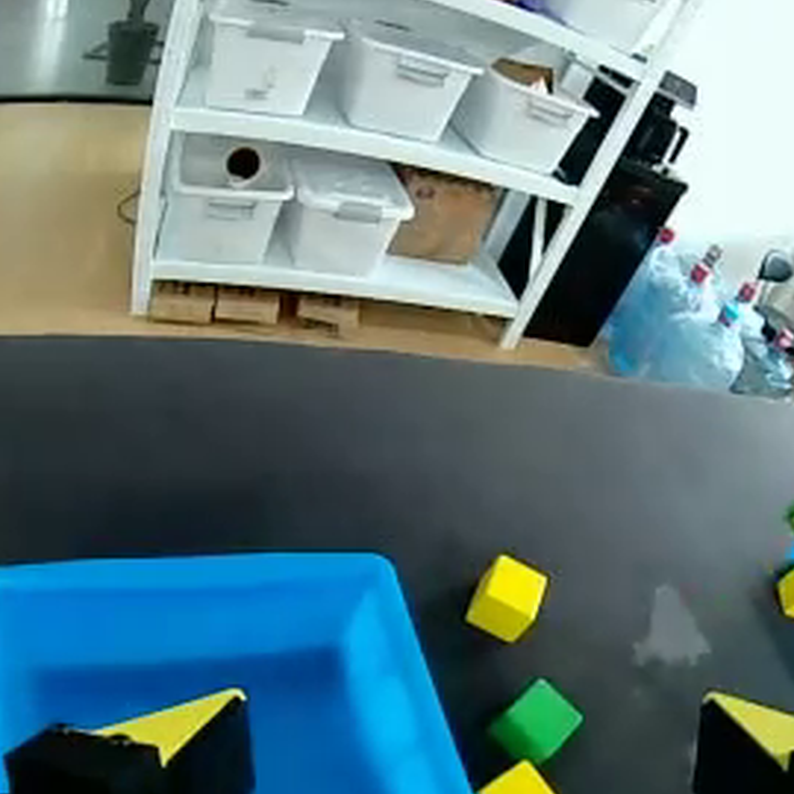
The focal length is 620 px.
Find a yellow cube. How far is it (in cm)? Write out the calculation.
Location: (507, 604)
Edges: (490, 634), (525, 565)
Span in the image = √((525 - 490)² + (634 - 565)²) = 77 px
Real span ≈ 4.2 cm
Distance from the camera = focal length × real span / span in the image = 620 × 4.2 / 77 = 33.8 cm
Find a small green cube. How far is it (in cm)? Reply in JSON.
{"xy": [539, 721], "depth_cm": 27.8}
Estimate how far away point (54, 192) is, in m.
1.570
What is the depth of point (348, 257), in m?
1.484
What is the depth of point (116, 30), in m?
1.858
